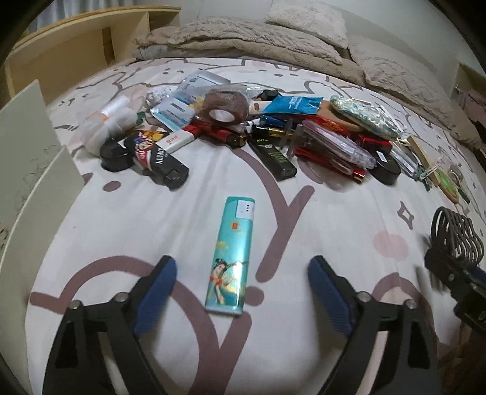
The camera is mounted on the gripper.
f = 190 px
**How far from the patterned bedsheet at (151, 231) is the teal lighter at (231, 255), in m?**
0.060 metres

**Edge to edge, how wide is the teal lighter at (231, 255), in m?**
0.021 metres

